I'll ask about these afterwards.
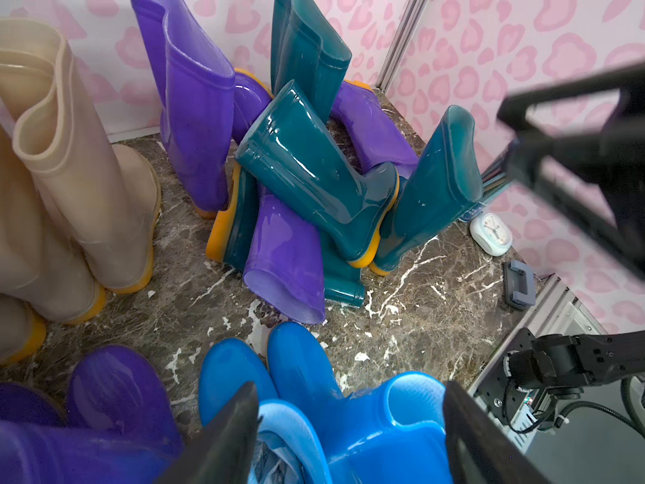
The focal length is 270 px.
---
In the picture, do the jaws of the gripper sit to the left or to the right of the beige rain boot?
right
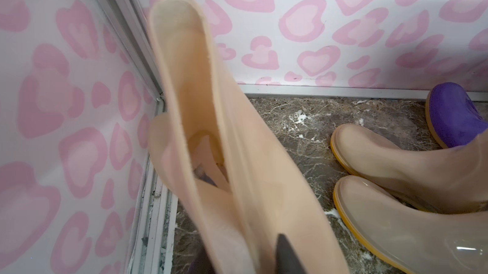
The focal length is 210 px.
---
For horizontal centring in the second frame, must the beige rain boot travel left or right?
left
